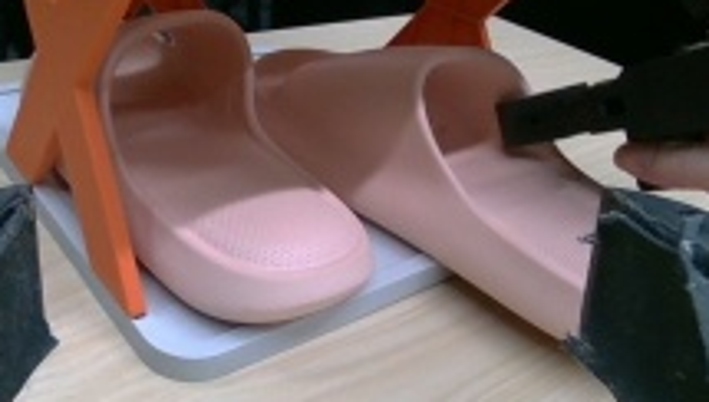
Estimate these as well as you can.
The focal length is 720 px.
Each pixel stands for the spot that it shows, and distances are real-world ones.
Distance (the point at (34, 390), the point at (107, 294)) ... 49 mm.
depth at the point at (420, 107) ... 316 mm.
more distant of the point at (499, 57) / the point at (107, 294) ... The point at (499, 57).
the point at (370, 149) → the point at (143, 182) length ... 106 mm.
measured distance the point at (499, 57) to the point at (298, 400) ... 195 mm.
